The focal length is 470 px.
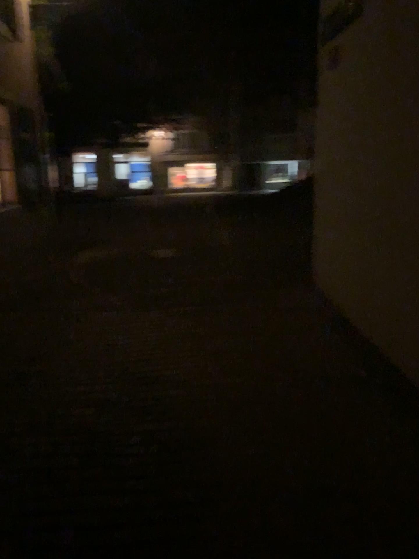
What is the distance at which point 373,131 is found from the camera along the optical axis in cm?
295

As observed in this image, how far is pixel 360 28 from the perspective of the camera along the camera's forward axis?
3.11 m

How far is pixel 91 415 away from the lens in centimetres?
282

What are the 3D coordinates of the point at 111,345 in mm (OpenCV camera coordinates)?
(-796, 586, 3834)

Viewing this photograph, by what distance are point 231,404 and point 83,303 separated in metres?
2.47

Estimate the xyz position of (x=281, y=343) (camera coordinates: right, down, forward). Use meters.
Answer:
(0.58, 0.55, 3.72)

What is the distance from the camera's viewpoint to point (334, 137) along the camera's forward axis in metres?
3.81

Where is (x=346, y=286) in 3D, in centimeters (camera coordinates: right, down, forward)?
(104, 10, 353)

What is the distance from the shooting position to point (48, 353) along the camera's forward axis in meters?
3.67

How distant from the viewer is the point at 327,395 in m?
2.89

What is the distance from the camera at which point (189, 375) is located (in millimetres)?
3270

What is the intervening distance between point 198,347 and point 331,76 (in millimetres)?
2403

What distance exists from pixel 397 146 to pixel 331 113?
1310mm

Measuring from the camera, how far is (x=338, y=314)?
414cm

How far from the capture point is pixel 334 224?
3.86 metres

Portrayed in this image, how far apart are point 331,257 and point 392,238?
4.02 feet
